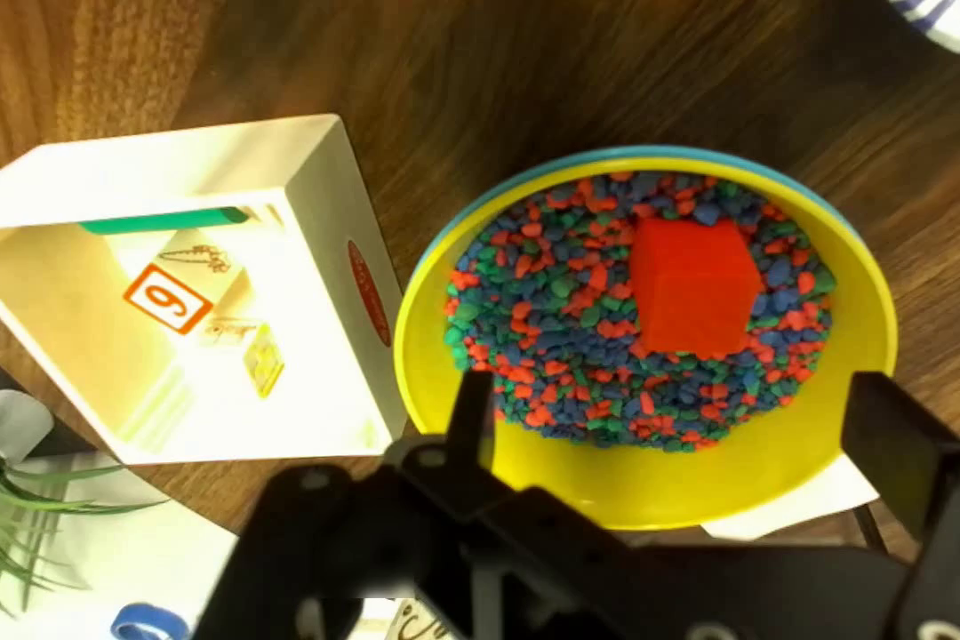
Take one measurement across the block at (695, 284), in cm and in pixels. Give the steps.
Real size: about 4.3 cm
Opposite edges: (693, 352), (697, 223)
Size in pixels = sqrt((697 - 693)^2 + (352 - 223)^2) = 129 px
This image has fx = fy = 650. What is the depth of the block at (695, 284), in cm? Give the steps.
Depth = focal length * real size / size in pixels = 650 * 4.3 / 129 = 21.7 cm
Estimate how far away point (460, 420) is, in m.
0.129
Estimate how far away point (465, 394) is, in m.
0.139
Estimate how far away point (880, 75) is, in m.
0.234
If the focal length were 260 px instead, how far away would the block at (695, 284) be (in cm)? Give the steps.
Depth = focal length * real size / size in pixels = 260 * 4.3 / 129 = 8.7 cm
